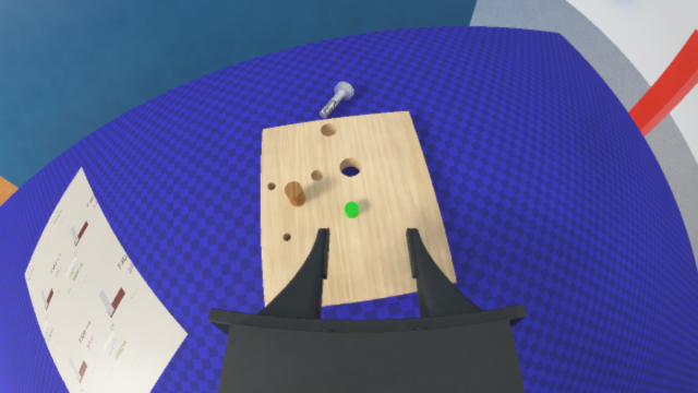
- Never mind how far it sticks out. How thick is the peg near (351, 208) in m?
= 0.010
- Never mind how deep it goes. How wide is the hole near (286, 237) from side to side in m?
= 0.006
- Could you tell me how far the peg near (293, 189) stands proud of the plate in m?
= 0.018
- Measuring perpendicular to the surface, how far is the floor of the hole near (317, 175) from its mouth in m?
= 0.007
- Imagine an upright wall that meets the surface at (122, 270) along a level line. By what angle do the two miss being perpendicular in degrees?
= 0
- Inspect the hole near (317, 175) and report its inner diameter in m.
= 0.010
